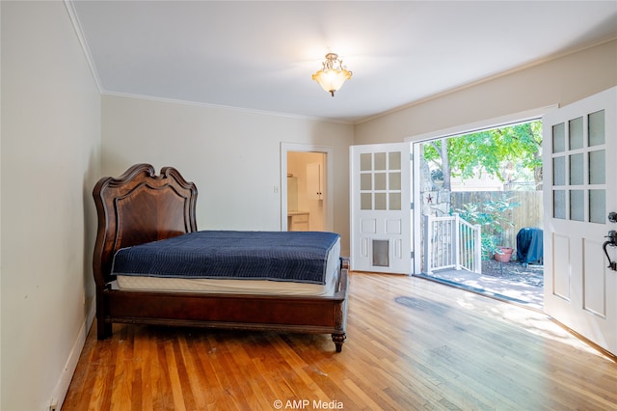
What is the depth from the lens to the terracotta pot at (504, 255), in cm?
539.8
